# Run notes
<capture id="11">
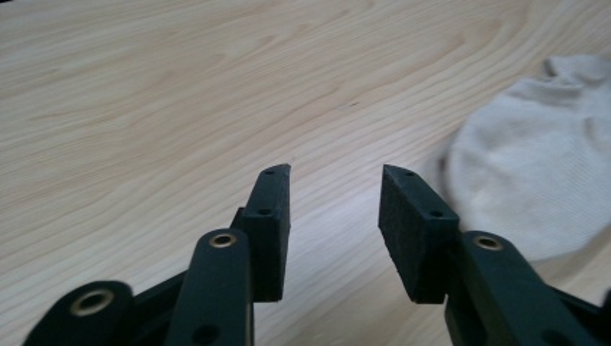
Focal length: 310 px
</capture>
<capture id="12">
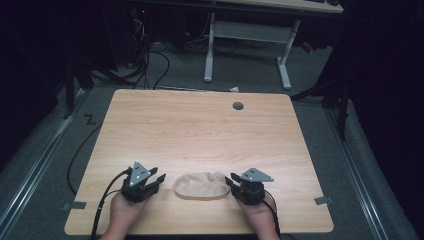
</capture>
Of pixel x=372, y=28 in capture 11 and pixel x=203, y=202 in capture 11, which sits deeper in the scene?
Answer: Pixel x=372, y=28 in capture 11
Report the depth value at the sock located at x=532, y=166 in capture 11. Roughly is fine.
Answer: 0.17 m
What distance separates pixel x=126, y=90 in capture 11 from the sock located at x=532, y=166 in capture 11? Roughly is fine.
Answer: 0.27 m
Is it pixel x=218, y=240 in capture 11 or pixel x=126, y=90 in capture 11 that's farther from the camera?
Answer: Pixel x=126, y=90 in capture 11
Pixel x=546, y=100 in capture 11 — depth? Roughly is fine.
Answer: 0.20 m
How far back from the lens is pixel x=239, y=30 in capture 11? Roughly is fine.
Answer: 0.29 m
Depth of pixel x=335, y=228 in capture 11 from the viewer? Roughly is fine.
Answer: 0.16 m
